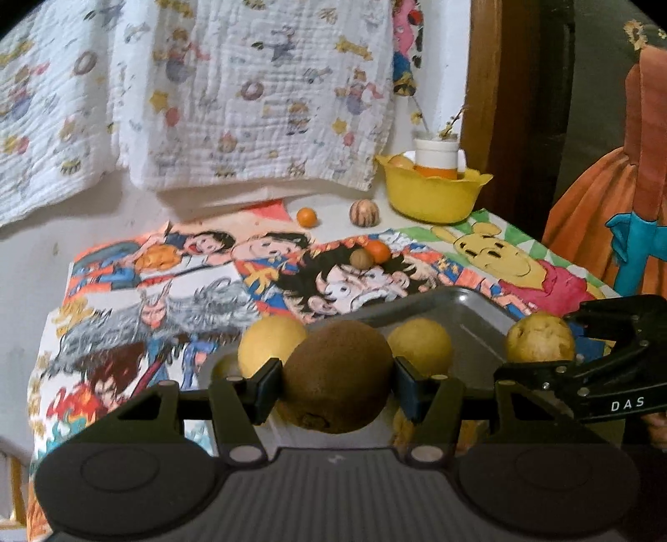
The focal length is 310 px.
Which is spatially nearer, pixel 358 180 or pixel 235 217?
pixel 235 217

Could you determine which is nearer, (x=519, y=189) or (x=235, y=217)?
(x=235, y=217)

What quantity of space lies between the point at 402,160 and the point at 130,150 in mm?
452

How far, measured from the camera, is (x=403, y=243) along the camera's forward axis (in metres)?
0.459

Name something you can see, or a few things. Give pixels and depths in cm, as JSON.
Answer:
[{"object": "brown kiwi", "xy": [337, 375], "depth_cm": 12.8}]

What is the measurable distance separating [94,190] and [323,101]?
39.5cm

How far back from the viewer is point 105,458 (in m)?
0.044

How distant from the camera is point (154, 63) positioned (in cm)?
25.8

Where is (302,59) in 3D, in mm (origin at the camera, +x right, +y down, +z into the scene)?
(-55, -365, 390)

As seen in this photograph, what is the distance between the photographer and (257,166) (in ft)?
1.487

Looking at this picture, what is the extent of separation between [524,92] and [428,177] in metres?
0.392

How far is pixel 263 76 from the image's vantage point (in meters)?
0.378

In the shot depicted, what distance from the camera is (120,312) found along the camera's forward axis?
10.87 inches

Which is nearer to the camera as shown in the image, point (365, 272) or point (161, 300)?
point (161, 300)

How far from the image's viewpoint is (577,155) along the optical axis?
51.5 cm

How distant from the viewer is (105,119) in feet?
0.954

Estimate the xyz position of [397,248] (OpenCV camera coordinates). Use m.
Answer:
(0.091, -0.060, 0.450)

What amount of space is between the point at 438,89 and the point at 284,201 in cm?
44.1
